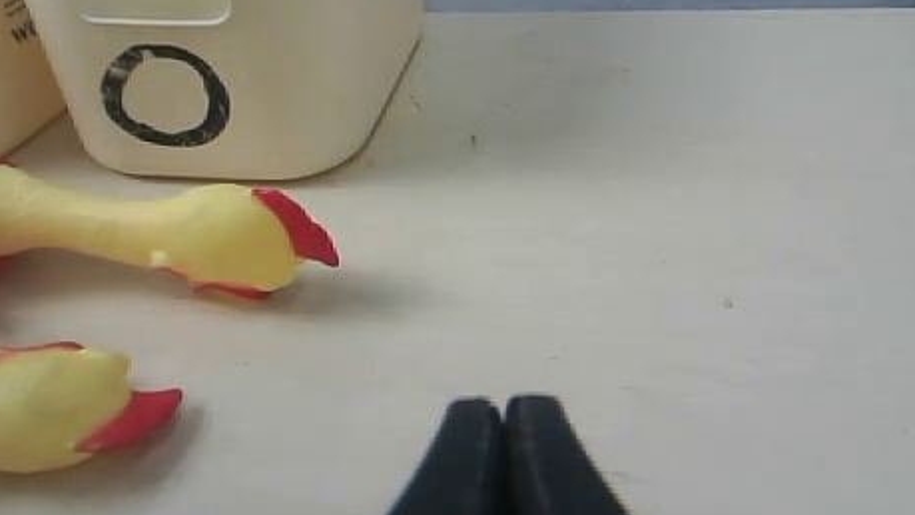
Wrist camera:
State the lateral offset of the rubber chicken @ <52, 406> with respect to the gripper tips. (in millimeters)
154 mm to the left
What's the approach-axis offset to the rubber chicken @ <52, 406> from the fingertips, in millimeters?
199 mm
